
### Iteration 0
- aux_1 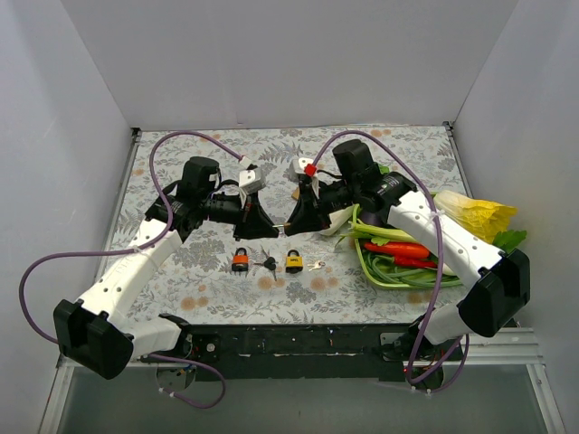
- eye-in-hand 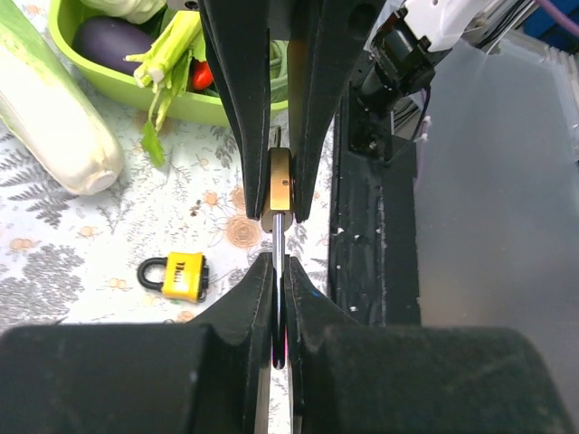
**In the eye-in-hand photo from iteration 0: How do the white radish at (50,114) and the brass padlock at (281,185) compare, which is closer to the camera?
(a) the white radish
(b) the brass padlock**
b


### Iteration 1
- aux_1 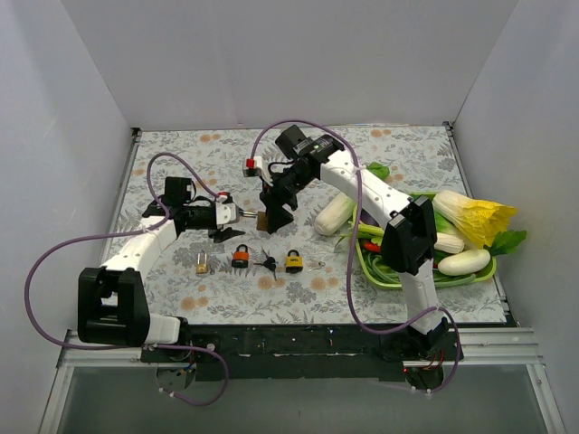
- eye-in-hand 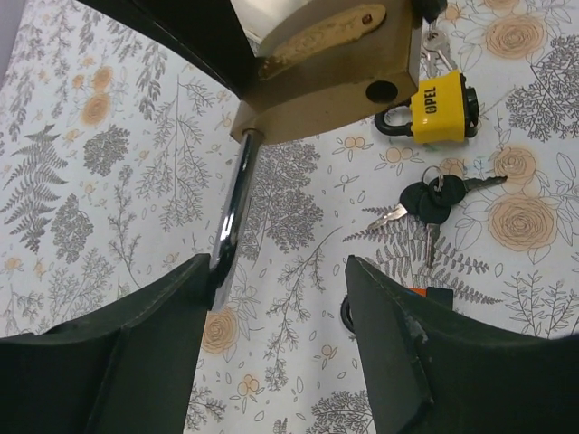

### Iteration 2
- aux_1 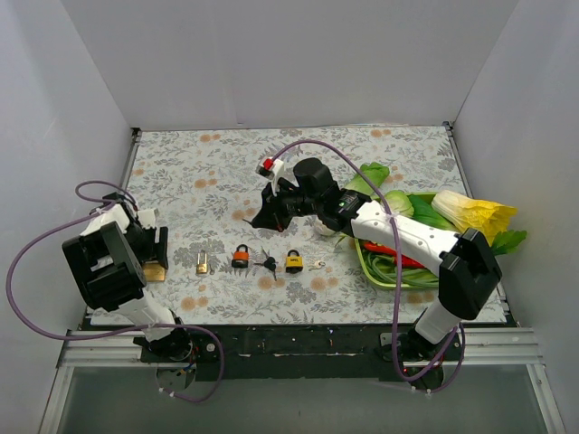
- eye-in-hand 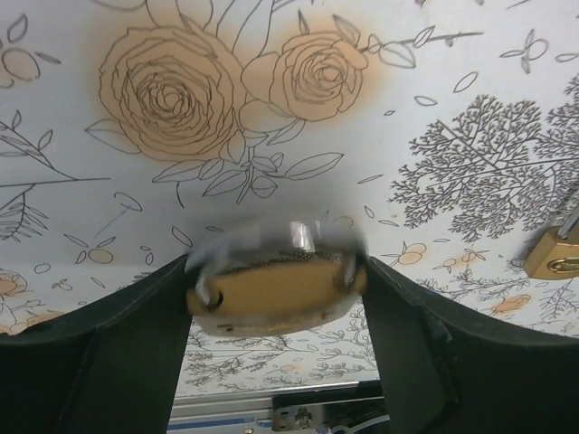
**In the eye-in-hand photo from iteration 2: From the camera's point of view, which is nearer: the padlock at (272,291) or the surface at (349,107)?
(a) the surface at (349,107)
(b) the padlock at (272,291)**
a

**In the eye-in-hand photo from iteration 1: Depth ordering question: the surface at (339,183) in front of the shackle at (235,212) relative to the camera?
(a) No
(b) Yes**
a

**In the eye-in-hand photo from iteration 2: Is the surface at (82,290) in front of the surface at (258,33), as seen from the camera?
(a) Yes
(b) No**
b

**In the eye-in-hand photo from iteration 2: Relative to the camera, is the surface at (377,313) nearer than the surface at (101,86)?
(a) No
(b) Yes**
a

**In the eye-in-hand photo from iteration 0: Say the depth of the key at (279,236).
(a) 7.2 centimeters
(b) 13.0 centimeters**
b

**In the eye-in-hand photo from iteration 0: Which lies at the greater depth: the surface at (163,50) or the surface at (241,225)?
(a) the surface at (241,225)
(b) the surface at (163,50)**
a

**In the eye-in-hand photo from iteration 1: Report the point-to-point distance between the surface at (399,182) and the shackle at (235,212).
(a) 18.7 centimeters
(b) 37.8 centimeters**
a

